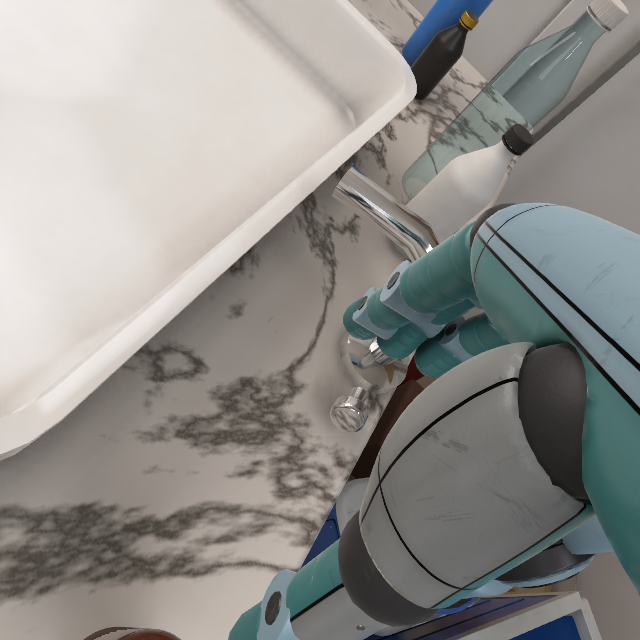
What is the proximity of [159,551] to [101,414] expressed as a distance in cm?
9.9

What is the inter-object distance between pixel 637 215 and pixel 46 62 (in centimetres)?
138.9

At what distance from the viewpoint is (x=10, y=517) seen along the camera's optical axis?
29.9 centimetres

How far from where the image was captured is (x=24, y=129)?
41.1 centimetres

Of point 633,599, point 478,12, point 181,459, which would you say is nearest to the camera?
point 181,459

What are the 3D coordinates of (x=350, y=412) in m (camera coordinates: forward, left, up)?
(0.405, -0.024, -0.074)

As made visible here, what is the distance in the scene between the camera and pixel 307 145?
1.923 ft

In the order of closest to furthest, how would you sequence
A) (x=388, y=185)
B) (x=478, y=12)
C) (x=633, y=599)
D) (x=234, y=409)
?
(x=234, y=409) → (x=388, y=185) → (x=478, y=12) → (x=633, y=599)

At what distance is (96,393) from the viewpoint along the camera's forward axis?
13.96 inches

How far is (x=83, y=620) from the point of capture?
11.60 inches

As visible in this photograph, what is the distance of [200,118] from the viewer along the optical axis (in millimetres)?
518

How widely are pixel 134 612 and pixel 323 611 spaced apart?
0.246m

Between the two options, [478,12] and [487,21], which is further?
[487,21]

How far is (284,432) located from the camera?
0.414 meters

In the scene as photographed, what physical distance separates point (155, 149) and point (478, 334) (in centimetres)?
37.5

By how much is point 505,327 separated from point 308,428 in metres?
0.333

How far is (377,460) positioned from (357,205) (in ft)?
0.966

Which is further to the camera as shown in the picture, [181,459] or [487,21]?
[487,21]

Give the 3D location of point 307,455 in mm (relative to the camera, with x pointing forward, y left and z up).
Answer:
(415, 10, -111)

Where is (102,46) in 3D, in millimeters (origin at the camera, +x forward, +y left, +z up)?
(495, 212, 266)

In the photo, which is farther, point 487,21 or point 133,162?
point 487,21

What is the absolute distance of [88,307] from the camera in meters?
0.371

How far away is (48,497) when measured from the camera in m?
0.313
